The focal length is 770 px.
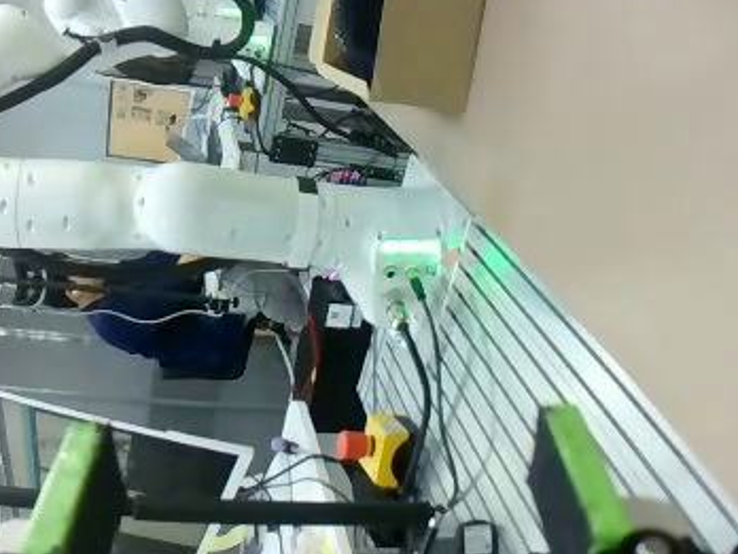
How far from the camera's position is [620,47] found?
42.2cm

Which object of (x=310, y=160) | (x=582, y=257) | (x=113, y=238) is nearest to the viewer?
(x=582, y=257)

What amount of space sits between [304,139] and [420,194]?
1.609 meters

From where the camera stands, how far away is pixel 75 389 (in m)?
3.859

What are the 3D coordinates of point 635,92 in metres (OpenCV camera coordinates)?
(0.154, -0.103, 0.410)

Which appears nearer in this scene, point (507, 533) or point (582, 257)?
point (582, 257)

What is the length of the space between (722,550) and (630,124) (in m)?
0.291

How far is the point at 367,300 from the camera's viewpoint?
969mm

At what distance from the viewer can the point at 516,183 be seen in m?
0.539

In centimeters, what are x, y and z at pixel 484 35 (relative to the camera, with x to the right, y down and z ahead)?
(9.7, -19.5, 59.7)

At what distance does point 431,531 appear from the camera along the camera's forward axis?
0.830 metres

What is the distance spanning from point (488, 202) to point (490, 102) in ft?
0.261

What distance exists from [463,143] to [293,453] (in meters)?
0.691

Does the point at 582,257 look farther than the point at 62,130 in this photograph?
No

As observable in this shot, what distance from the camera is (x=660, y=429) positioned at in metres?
0.547

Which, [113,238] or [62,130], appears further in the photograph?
[62,130]

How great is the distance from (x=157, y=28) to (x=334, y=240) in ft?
1.382

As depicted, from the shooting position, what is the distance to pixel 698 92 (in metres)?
0.359

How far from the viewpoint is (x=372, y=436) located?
98.3 cm

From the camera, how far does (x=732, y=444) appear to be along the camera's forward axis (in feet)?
1.053

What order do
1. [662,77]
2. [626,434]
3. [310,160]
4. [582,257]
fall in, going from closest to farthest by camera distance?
[662,77], [582,257], [626,434], [310,160]

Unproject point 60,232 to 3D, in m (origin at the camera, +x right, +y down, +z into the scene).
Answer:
(-0.358, -0.050, 0.835)

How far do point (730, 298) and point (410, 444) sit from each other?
68.4 centimetres
